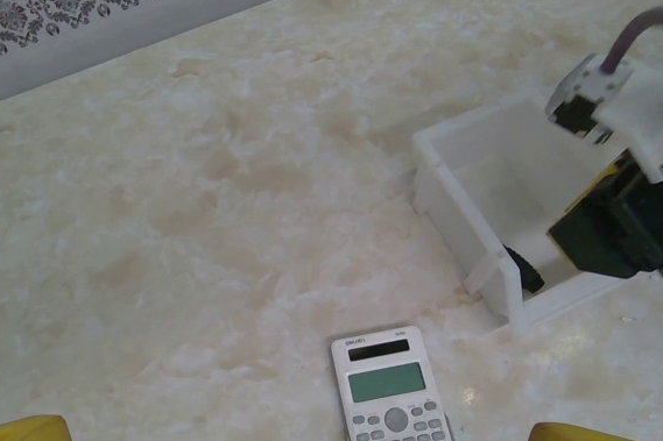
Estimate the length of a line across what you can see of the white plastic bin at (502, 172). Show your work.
Actual span ≈ 18.4 cm
Edge pixels: (482, 107), (580, 302)
Span in pixels = √((580 - 482)² + (302 - 107)²) = 218 px
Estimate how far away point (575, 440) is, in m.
0.081
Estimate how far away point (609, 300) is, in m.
0.401
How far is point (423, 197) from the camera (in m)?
0.425
